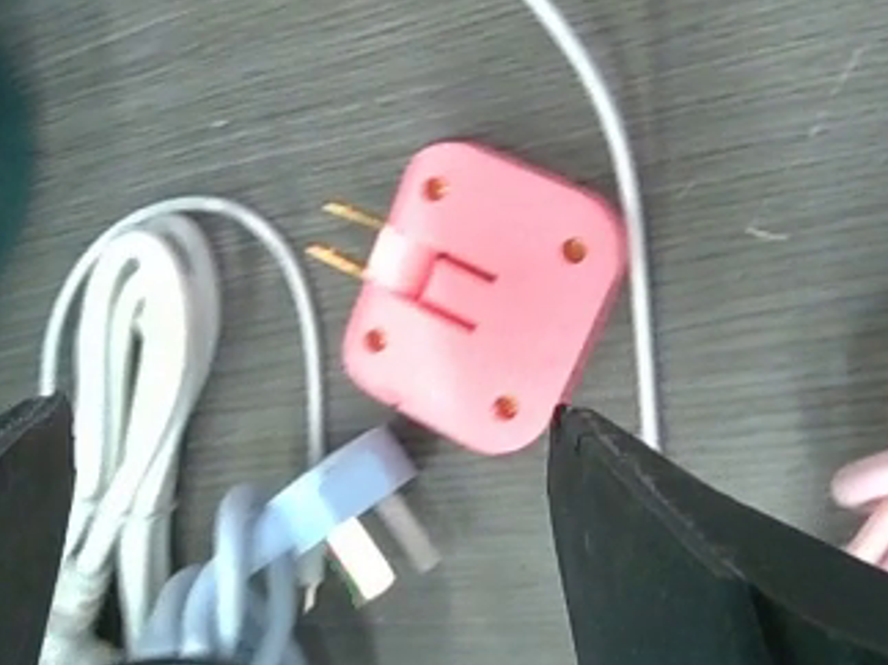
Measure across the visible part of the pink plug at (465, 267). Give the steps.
True size ≈ 6.6 cm
Edge pixels: (398, 410), (515, 161)
Size in pixels = √((515 − 398)² + (410 − 161)²) = 275 px
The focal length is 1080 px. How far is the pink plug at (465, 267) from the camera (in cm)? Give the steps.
Depth = focal length × true size / size in pixels = 1080 × 6.6 / 275 = 25.9 cm
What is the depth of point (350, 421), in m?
0.286
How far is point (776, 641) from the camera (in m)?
0.073
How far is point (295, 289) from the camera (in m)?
0.289
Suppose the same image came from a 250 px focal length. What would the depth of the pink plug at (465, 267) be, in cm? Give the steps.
Depth = focal length × true size / size in pixels = 250 × 6.6 / 275 = 6.0 cm
